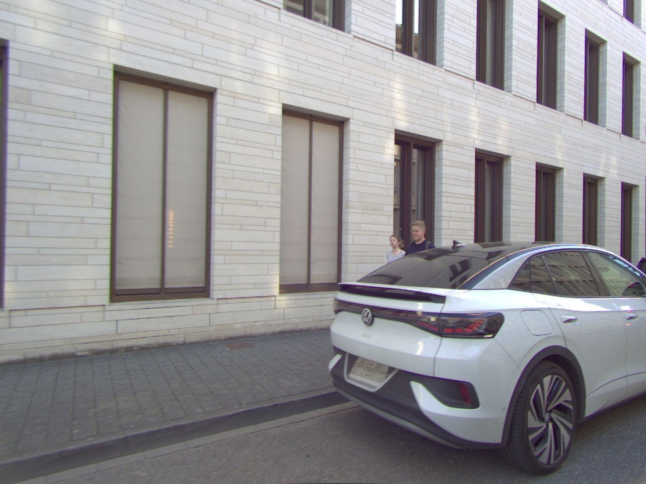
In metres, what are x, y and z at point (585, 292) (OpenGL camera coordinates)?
(2.25, -0.41, -3.33)

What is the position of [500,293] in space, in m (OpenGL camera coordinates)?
(1.27, -0.35, -2.79)

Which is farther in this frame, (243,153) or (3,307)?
(243,153)

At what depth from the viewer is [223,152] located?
5997 mm

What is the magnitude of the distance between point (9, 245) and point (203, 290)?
2.36 m

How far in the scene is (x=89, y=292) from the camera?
16.8 ft

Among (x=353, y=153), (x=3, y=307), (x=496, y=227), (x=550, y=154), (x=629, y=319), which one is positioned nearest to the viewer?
(x=629, y=319)

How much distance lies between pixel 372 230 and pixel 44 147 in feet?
16.6

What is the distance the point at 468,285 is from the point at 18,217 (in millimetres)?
5048

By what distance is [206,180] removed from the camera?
6051 millimetres

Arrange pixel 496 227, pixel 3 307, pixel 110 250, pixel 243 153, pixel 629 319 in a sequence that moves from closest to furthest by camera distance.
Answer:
1. pixel 629 319
2. pixel 3 307
3. pixel 110 250
4. pixel 243 153
5. pixel 496 227

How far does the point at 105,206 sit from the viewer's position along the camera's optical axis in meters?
5.30

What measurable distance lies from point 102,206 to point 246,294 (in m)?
2.28

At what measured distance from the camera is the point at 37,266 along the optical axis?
487 centimetres

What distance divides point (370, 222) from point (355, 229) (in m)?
0.38

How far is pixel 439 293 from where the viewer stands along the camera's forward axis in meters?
2.64

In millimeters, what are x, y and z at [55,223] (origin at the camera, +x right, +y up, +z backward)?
(-3261, 214, -4956)

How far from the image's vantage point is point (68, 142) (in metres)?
5.00

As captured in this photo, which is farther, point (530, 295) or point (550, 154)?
point (550, 154)

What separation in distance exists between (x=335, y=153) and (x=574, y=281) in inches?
191

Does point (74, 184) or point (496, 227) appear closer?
point (74, 184)

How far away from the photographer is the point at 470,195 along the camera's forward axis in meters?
8.91

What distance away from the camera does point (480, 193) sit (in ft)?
31.2
